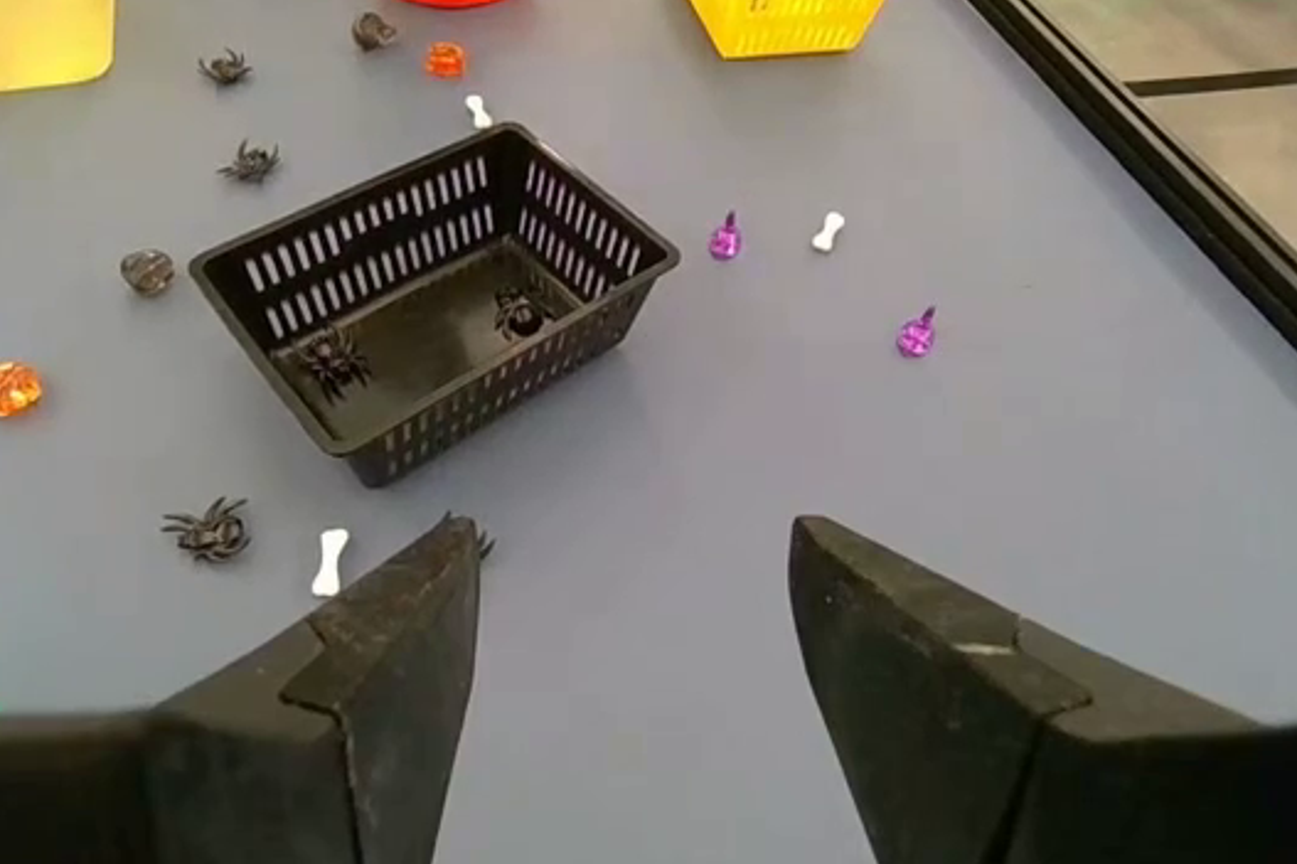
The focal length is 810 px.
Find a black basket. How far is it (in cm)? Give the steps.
Pixel: (434, 306)
Endpoints: (381, 176), (518, 401)
Span in pixels = sqrt((518 - 381)^2 + (401 - 176)^2) = 263 px
Real span ≈ 10.9 cm
Distance from the camera = focal length * real span / span in pixels = 810 * 10.9 / 263 = 33.6 cm
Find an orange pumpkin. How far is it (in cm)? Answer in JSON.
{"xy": [6, 390], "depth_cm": 31.8}
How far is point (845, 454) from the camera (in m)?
0.325
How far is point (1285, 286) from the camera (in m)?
0.373
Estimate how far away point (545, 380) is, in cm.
32.4
